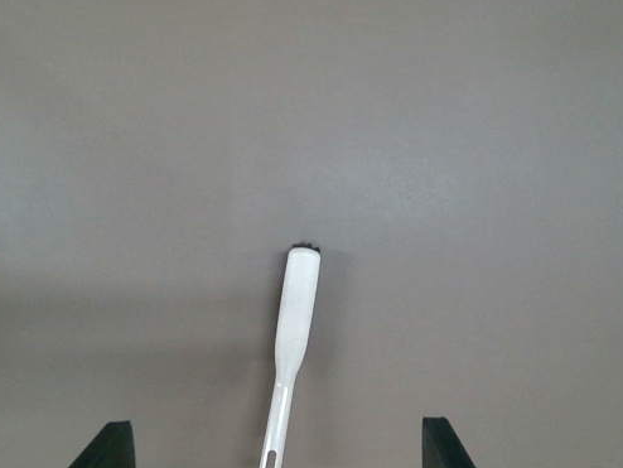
**Question:** What's the range from the camera to the point at (283, 129)? No need to be exact. Don't use digits.
**Answer:** sixty-two centimetres

**Question:** What is the Euclidean distance between the point at (283, 129) and the point at (404, 221)? No need to be exact. Don't use digits.
**Answer:** nineteen centimetres

**Question:** From the camera, how far is the point at (332, 351)? No need to be exact. Don't use digits.
**Answer:** sixty-three centimetres

**Question:** What depth would a depth sensor at the camera report for the point at (404, 221)? No need to be exact. Don't use digits.
**Answer:** sixty-two centimetres

**Question:** Tell me the distance between the camera and the point at (510, 153). No need to be exact. Don't use digits.
**Answer:** sixty-two centimetres

**Question:** What's the as-the-crow-flies distance from the point at (332, 351) to the point at (289, 355)? No need to be exact. Don't use digits.
**Answer:** seven centimetres

**Question:** Give me the direct distance from the point at (117, 274) to the point at (315, 403). No need to be exact. Don't use digits.
**Answer:** thirty-one centimetres

